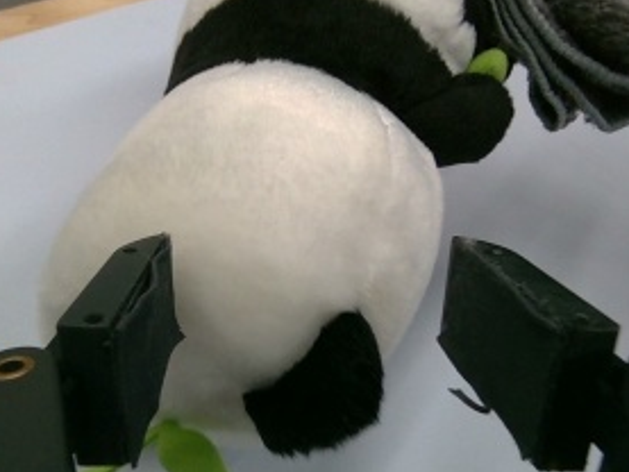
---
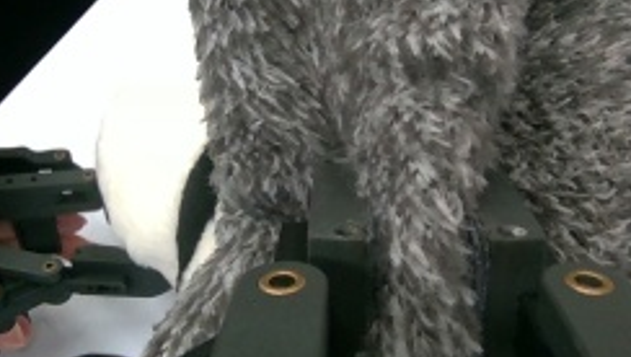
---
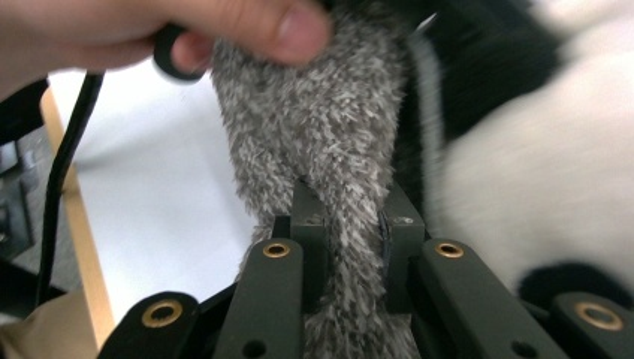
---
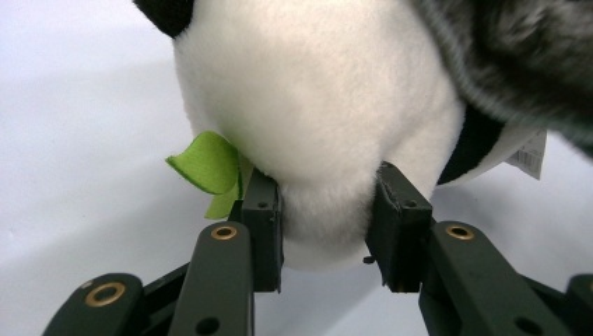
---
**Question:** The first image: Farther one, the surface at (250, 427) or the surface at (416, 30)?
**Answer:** The surface at (416, 30) is farther.

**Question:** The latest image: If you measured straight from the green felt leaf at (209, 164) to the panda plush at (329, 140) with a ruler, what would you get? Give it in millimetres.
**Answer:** They're about 35 millimetres apart.

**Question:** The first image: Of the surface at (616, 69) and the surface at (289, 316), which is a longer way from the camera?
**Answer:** The surface at (616, 69) is more distant.

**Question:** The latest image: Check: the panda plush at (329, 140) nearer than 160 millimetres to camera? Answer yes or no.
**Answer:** Yes

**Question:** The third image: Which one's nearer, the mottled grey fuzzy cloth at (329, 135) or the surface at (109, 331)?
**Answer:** The mottled grey fuzzy cloth at (329, 135) is nearer.

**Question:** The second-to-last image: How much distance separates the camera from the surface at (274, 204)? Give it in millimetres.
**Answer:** 96 millimetres from the camera.

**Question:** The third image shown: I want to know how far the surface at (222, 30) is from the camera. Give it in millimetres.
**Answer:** The camera is 99 millimetres from the surface at (222, 30).

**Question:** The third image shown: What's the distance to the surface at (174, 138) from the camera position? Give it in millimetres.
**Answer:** About 244 millimetres from the camera.

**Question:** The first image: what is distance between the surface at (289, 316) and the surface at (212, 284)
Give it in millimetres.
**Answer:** Roughly 23 millimetres.

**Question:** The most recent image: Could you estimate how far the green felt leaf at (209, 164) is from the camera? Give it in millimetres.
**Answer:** Estimated at 86 millimetres.

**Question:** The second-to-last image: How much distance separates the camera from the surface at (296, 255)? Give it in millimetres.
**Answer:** It's roughly 69 millimetres from the lens.

